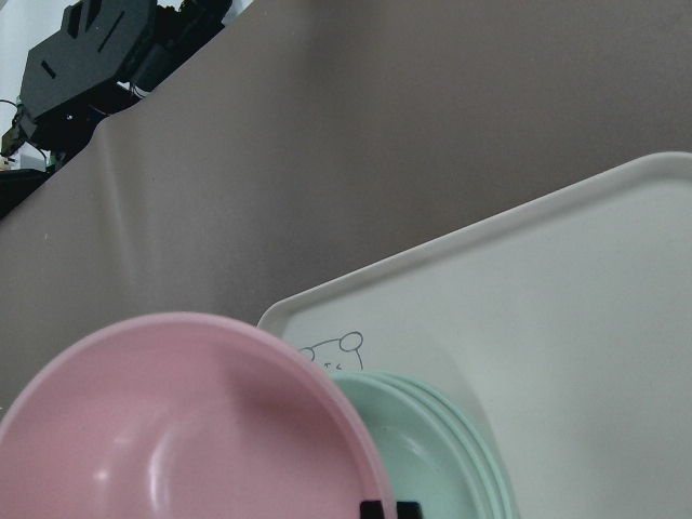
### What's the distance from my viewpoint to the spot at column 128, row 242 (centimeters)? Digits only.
51.1

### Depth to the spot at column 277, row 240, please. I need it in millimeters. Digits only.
393

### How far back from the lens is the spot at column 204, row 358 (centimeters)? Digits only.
18.9

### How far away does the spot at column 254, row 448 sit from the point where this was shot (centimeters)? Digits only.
19.2

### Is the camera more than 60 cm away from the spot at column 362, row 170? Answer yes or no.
no

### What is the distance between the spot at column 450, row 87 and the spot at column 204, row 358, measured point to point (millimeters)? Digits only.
236

